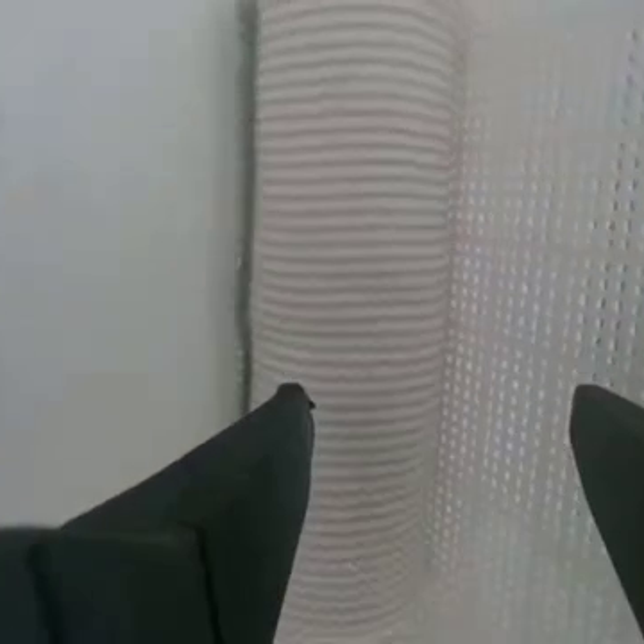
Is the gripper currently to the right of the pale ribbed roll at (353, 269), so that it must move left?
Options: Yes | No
Yes

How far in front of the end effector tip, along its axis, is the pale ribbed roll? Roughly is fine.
1 inch

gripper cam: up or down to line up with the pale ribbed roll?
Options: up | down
up

